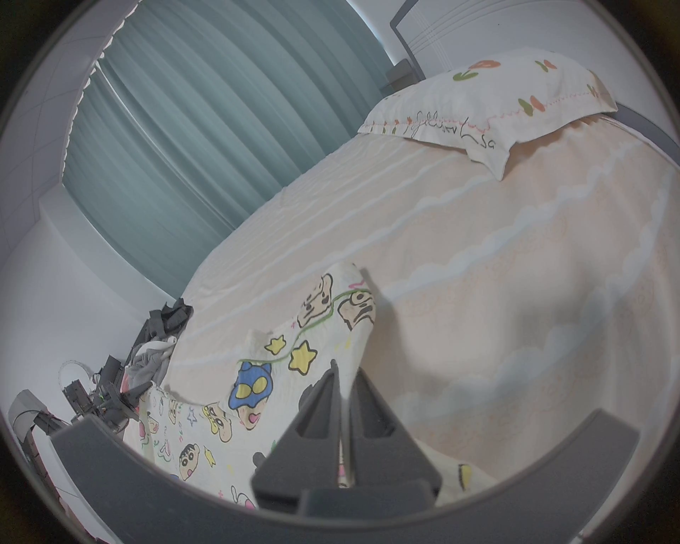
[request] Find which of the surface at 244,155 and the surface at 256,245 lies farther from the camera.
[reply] surface at 244,155
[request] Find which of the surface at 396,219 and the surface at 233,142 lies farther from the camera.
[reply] surface at 233,142
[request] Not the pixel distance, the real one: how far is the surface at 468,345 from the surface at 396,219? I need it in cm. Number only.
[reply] 13.5
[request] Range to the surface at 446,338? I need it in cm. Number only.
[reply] 8.8
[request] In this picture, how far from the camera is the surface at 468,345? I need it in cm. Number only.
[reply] 7.9
